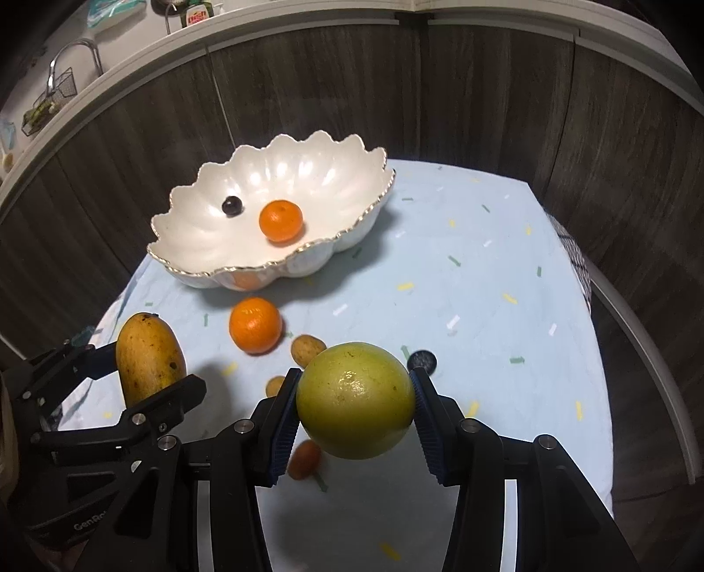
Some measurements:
The estimated depth of point (370, 416) from the camera is 3.2 in.
The straight-line distance between point (261, 186) and point (277, 465) is 14.8 in.
The picture puts point (277, 465) at a depth of 2.7 in.
